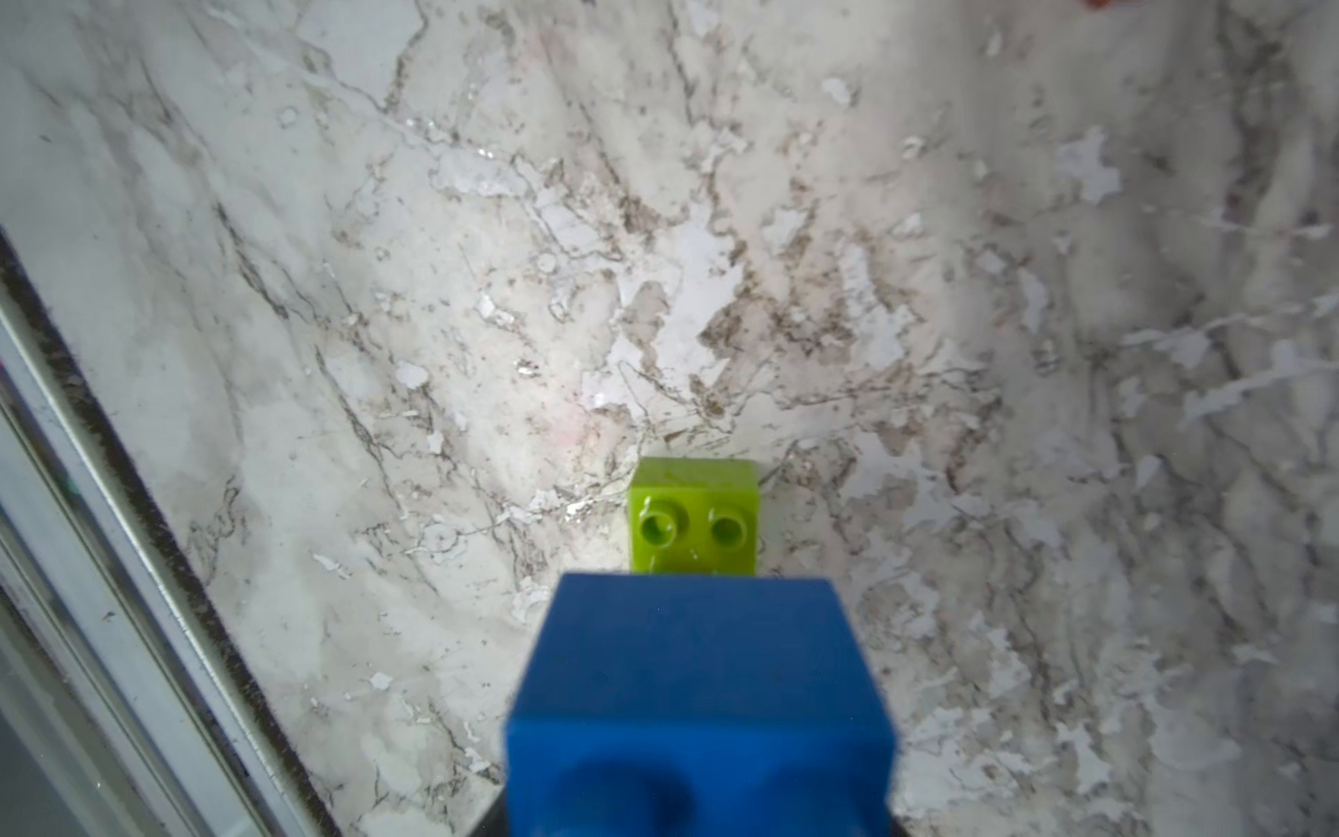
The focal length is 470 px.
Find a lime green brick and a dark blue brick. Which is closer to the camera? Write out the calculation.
Lime green brick: pixel (694, 519), depth: about 11.0 cm
Dark blue brick: pixel (699, 696), depth: about 6.0 cm
Compare the depths: 6.0 < 11.0
Answer: dark blue brick
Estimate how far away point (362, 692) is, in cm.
16.0
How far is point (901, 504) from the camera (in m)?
0.128
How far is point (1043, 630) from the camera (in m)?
0.133
